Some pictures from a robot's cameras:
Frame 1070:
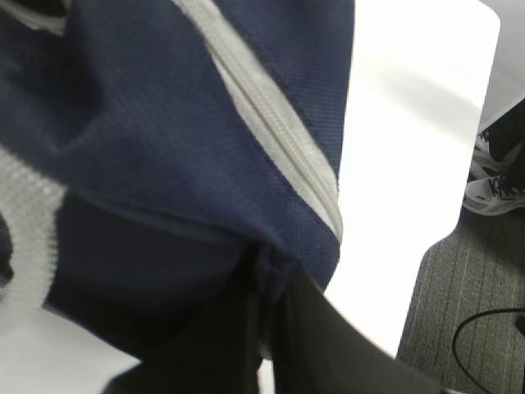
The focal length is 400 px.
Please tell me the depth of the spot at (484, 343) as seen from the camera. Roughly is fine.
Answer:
The depth is 41 inches.
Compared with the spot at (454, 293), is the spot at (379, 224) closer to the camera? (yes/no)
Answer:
Yes
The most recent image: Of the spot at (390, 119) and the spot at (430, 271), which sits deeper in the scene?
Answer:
The spot at (430, 271) is further.
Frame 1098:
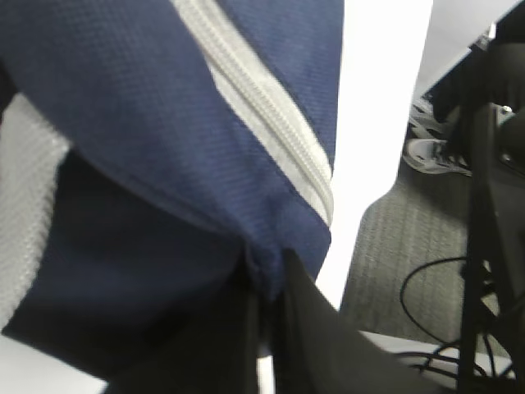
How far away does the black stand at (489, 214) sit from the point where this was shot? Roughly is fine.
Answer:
That's 15 inches.
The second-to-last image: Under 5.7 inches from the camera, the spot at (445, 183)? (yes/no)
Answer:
No
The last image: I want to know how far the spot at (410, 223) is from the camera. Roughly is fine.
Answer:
Maybe 46 inches.
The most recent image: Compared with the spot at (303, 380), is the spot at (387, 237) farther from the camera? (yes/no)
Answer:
Yes
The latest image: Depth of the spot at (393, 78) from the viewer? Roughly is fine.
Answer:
Its depth is about 15 inches.
